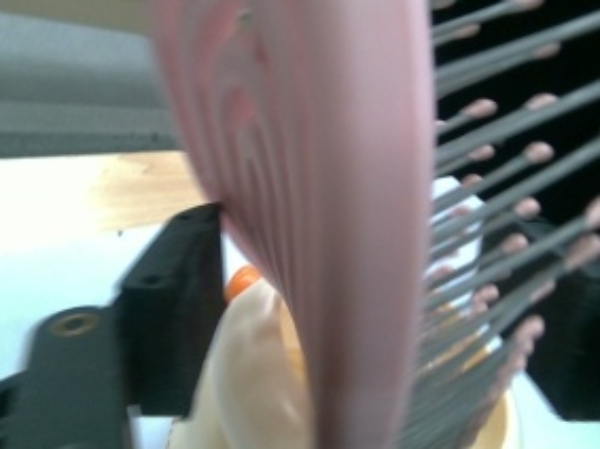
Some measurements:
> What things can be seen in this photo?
A pink hairbrush, black gripper parts, a cream-coloured object, something orange and a white surface with a wooden area behind it.
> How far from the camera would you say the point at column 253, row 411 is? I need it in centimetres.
11.7
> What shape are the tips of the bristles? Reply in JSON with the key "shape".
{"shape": "rounded"}
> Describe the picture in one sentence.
A pink hairbrush with grey bristles is held up close to the camera, with black gripper parts on either side and a blurry cream-coloured object on a white surface behind it.
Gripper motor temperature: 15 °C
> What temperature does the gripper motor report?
15 °C
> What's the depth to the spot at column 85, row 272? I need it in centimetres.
24.2
